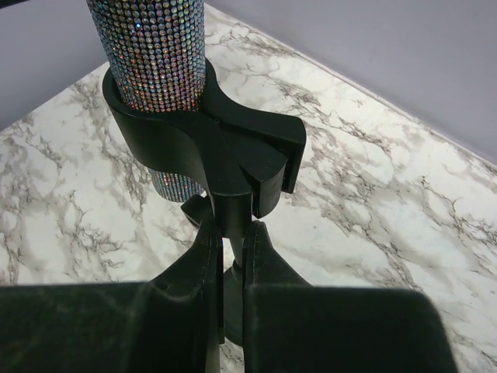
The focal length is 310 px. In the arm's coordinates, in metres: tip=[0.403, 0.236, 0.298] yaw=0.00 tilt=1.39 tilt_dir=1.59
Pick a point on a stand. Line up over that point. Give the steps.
Stand: at (233, 214)
Where the gripper would land: (238, 228)
Offset right in the picture ≈ 0.004 m
Offset up in the picture ≈ -0.008 m (measured in the arm's xy plane; from this camera angle, the point appears above the landing spot)
Picture right, in the arm's axes = (cos(yaw), sin(yaw)) = (cos(0.00), sin(0.00)) = (1.000, 0.000)
Picture up, in the arm's axes = (-sin(yaw), cos(yaw)) = (0.000, 1.000)
Move = offset right * picture right + offset up * picture up = 0.004 * (1.000, 0.000) + (-0.008) * (0.000, 1.000) = (0.004, -0.008) m
New position = tip + move = (0.403, 0.236) + (0.004, -0.008) = (0.407, 0.228) m
Distance to move = sqrt(0.004^2 + (-0.008)^2) = 0.009 m
Lined up already (within 0.02 m)? 0.009 < 0.02, so yes
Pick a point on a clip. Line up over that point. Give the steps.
Clip: at (194, 148)
Where the gripper would land: (238, 228)
Offset right in the picture ≈ -0.011 m
Offset up in the picture ≈ 0.016 m
Picture right, in the arm's axes = (cos(yaw), sin(yaw)) = (cos(0.00), sin(0.00)) = (1.000, 0.000)
Picture up, in the arm's axes = (-sin(yaw), cos(yaw)) = (0.000, 1.000)
Move = offset right * picture right + offset up * picture up = -0.011 * (1.000, 0.000) + 0.016 * (0.000, 1.000) = (-0.011, 0.016) m
New position = tip + move = (0.403, 0.236) + (-0.011, 0.016) = (0.392, 0.252) m
Distance to move = sqrt((-0.011)^2 + 0.016^2) = 0.019 m
Lined up already (within 0.02 m)? 0.019 < 0.02, so yes
